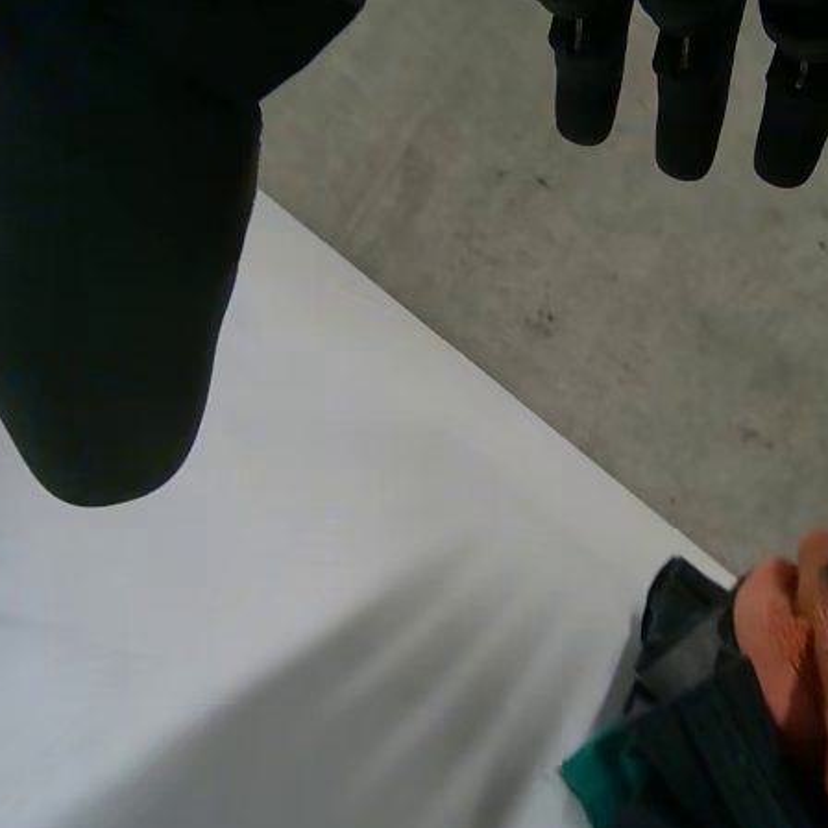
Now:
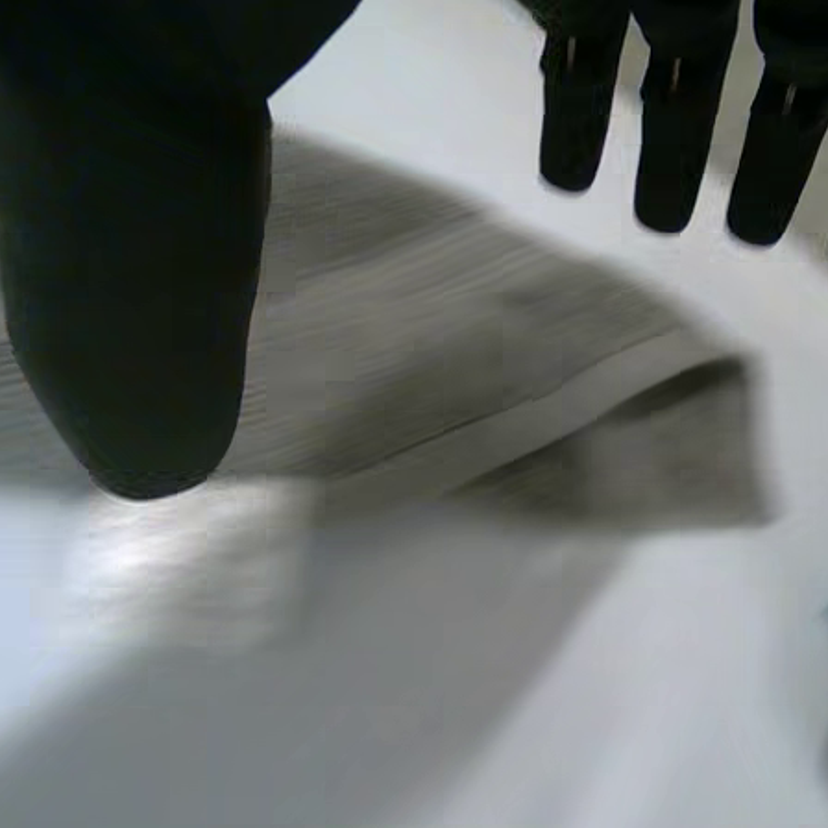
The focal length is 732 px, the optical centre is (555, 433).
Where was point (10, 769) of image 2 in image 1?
out of view
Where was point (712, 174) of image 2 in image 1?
[479, 371]
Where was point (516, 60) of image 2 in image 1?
[284, 255]
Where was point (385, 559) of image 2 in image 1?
out of view
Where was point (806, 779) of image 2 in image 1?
out of view
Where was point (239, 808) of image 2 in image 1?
out of view
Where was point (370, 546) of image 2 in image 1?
out of view
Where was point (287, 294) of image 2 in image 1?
out of view
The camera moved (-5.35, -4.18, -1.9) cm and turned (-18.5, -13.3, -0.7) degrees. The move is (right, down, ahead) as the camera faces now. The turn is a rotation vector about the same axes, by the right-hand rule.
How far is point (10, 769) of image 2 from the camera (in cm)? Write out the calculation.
In image 1: out of view, so can't triangulate
Depth ≈ 15.7 cm
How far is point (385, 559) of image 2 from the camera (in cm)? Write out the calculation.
In image 1: out of view, so can't triangulate
Depth ≈ 23.2 cm
